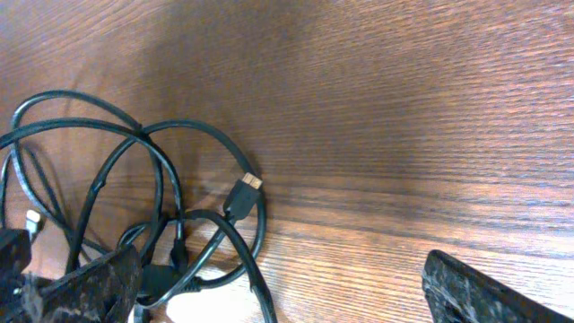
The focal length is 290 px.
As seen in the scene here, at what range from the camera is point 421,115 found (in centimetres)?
13.5

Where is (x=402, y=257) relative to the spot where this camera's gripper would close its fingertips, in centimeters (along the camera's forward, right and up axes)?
(4.6, 5.7, -1.2)

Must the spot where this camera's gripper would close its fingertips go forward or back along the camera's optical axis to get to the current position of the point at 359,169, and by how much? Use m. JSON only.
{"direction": "forward", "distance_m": 0.056}

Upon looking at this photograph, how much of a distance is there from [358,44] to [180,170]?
15.1 centimetres

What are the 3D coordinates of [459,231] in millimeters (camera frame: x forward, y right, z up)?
(129, 78, -31)

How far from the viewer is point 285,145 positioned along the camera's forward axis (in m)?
0.173

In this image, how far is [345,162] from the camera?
15.4cm

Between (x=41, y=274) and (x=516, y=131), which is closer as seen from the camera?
(x=516, y=131)

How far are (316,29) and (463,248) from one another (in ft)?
0.433

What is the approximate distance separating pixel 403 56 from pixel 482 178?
0.066 metres

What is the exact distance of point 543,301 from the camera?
115 mm

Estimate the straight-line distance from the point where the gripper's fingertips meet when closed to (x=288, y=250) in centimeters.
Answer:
8.1

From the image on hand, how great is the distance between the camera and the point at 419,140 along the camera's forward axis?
0.447ft

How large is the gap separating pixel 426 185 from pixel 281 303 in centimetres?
11.0

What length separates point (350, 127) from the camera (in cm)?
15.3

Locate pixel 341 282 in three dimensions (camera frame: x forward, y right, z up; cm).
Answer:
(15.7, 3.1, -6.6)

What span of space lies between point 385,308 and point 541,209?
0.081m

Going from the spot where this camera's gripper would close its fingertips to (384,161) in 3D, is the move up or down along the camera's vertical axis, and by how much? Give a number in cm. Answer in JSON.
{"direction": "up", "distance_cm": 3.5}

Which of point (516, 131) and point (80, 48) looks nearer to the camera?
point (516, 131)

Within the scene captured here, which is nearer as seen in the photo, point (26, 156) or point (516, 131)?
point (516, 131)

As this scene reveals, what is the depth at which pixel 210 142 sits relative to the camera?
0.203 metres

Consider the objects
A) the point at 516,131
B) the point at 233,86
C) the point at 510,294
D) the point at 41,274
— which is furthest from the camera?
the point at 41,274

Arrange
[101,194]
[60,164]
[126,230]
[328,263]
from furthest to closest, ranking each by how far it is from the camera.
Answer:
[60,164] > [101,194] > [126,230] > [328,263]

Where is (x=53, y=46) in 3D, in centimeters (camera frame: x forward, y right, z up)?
(31.7, -25.4, 12.5)

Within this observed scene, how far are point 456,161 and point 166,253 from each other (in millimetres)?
211

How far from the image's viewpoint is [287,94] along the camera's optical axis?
0.561 feet

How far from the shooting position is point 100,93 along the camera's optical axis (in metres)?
0.271
